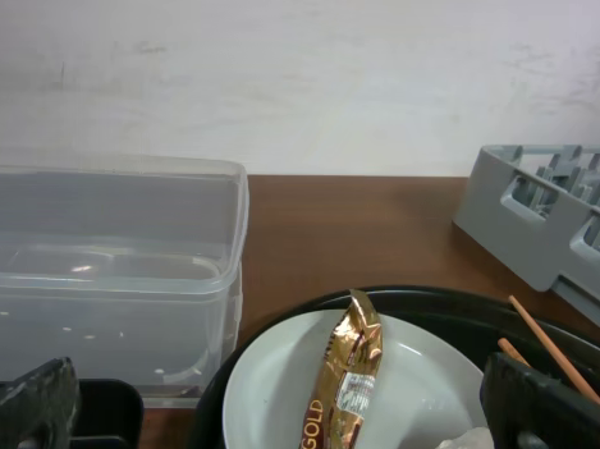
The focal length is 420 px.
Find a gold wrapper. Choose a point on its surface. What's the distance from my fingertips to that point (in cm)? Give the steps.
Where the fingertips would meet: at (279, 378), depth ≈ 9.5 cm
Gold wrapper: at (349, 371), depth ≈ 28.0 cm
Forward = object depth − fingertip depth = 28.0 − 9.5 = 18.5 cm
Right of the fingertips ≈ 4.6 cm
Down from the fingertips ≈ 6.1 cm
Total distance = √(forward² + right² + down²) = √(18.5² + 4.6² + 6.1²) = 20.0 cm
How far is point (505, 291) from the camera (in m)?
0.426
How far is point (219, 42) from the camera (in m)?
0.536
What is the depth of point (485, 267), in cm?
46.3
